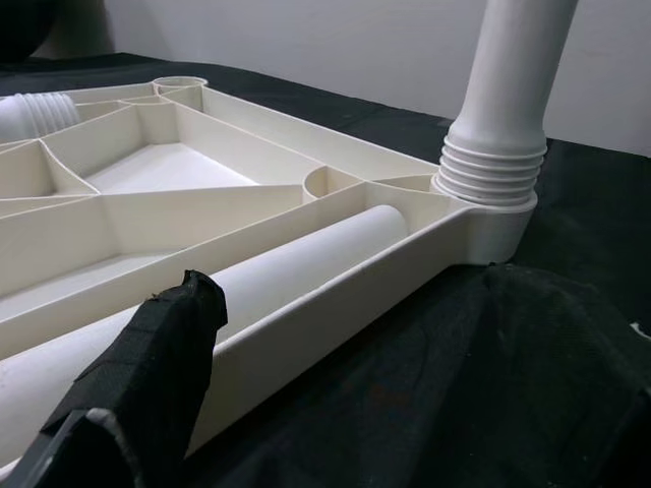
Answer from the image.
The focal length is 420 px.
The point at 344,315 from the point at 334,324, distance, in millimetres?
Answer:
5 mm
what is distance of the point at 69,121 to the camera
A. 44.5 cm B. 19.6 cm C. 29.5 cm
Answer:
C. 29.5 cm
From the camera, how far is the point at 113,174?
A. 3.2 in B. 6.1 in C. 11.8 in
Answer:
C. 11.8 in
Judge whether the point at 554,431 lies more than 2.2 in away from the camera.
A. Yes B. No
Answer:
A. Yes
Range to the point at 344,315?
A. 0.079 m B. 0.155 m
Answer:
B. 0.155 m
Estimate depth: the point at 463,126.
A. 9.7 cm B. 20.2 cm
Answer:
B. 20.2 cm
